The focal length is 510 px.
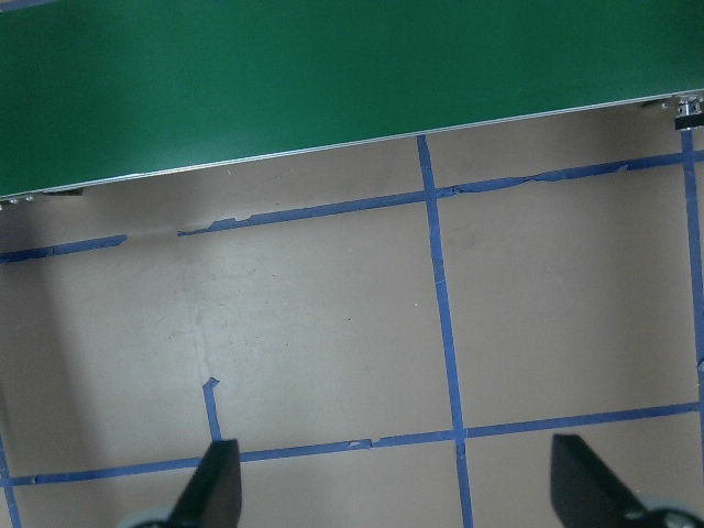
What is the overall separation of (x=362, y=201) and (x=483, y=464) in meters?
0.291

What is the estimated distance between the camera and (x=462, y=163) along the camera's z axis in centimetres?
48.1

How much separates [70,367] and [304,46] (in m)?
0.399

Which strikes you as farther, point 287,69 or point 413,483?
point 413,483

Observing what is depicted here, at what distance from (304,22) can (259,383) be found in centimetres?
33.9

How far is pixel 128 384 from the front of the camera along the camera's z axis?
0.526 metres

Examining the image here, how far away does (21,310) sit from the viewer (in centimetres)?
52.3

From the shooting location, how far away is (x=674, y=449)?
19.74 inches

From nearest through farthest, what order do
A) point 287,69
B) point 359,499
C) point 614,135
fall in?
point 287,69
point 614,135
point 359,499

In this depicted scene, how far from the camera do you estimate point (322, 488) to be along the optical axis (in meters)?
0.527

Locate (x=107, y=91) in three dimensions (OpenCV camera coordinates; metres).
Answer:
(-0.203, -0.140, 0.414)

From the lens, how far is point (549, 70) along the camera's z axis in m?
0.398

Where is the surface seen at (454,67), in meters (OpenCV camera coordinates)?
(0.078, -0.155, 0.402)

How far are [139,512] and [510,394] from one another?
0.410 metres

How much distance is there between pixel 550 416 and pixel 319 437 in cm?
23.2

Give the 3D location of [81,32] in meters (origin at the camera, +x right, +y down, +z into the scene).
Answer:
(-0.222, -0.186, 0.409)

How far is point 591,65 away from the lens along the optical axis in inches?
15.60

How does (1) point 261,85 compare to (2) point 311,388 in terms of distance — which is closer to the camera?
(1) point 261,85

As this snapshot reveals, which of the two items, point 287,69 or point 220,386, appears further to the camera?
point 220,386

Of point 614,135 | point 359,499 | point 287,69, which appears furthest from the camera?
point 359,499

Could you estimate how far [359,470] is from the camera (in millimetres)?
522

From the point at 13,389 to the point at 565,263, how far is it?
57.9 centimetres

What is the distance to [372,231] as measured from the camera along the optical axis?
1.619 feet
